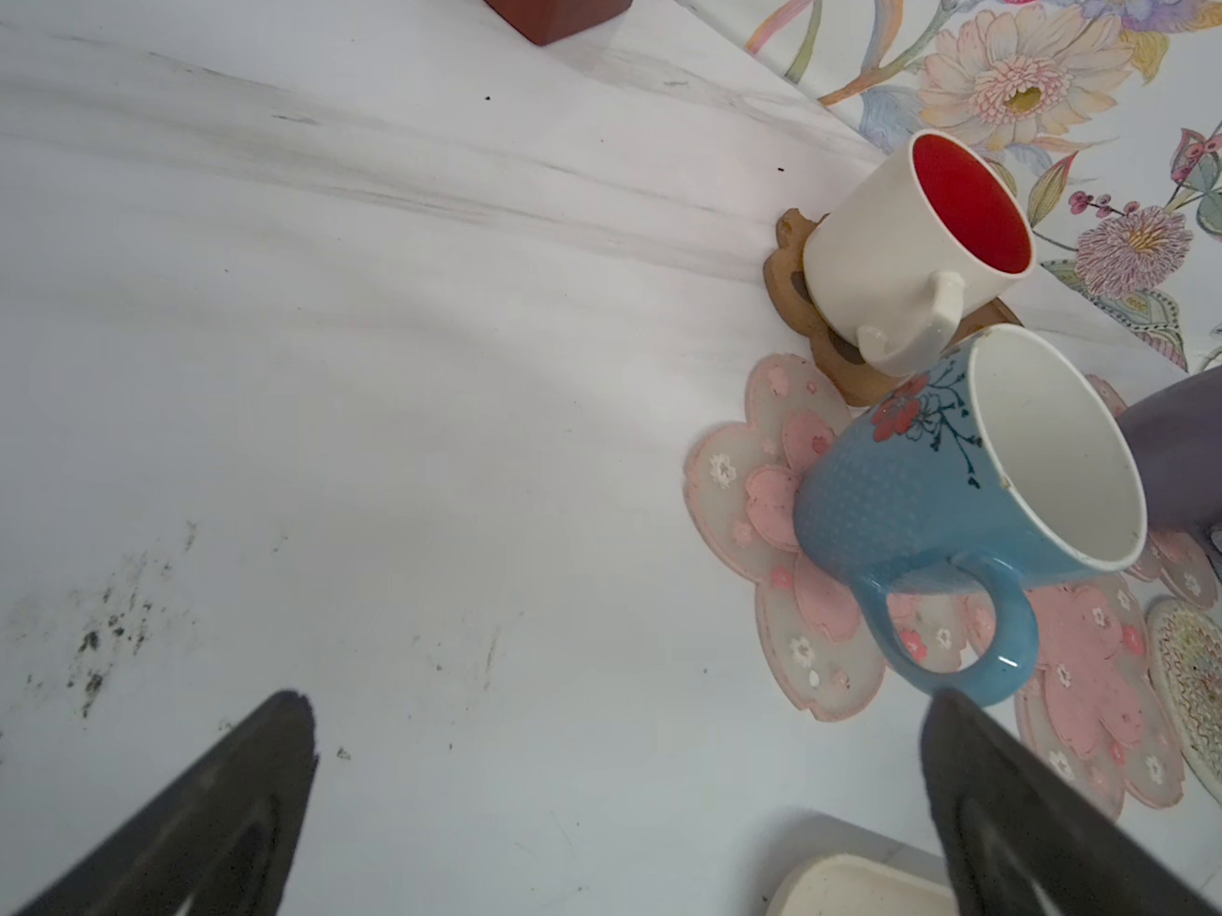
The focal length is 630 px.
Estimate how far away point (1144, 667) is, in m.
0.349
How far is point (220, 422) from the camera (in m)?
0.198
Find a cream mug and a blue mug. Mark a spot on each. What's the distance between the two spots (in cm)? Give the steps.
Cream mug: pixel (923, 244), depth ≈ 28.6 cm
Blue mug: pixel (979, 486), depth ≈ 19.3 cm
Offset across the image ≈ 9.1 cm
Depth offset = 28.6 - 19.3 = 9.3 cm
Total distance = sqrt(offset across the image^2 + depth offset^2) = sqrt(9.1^2 + 9.3^2) = 13.0 cm
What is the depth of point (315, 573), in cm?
19.1
